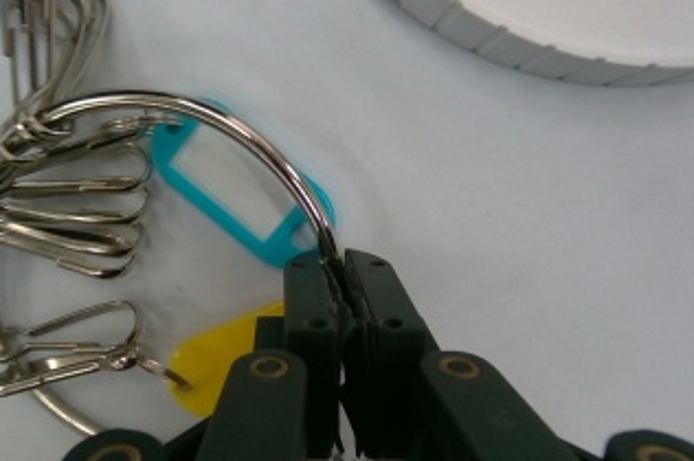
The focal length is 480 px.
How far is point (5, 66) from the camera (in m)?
0.11
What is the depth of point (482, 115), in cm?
10.8
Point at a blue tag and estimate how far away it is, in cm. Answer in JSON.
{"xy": [205, 165], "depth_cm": 11.0}
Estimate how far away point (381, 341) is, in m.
0.07
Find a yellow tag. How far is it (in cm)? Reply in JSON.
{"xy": [205, 356], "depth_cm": 11.4}
